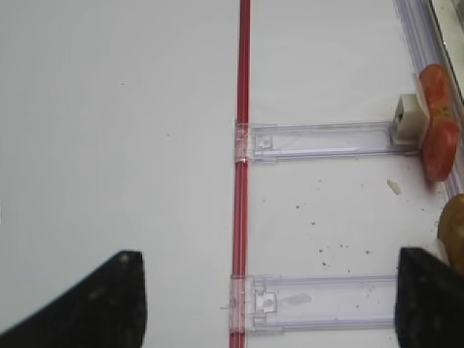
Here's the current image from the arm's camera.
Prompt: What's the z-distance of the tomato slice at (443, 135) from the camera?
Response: about 337 mm

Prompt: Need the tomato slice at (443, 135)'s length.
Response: about 47 mm

